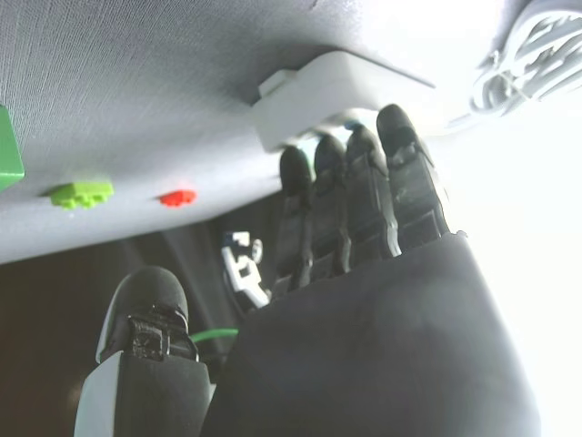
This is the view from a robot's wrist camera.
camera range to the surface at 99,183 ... 249 mm
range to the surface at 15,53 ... 90 mm
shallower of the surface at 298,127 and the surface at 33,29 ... the surface at 33,29
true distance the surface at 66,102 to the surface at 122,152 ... 74 mm
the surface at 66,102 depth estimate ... 125 mm
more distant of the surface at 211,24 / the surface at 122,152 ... the surface at 122,152
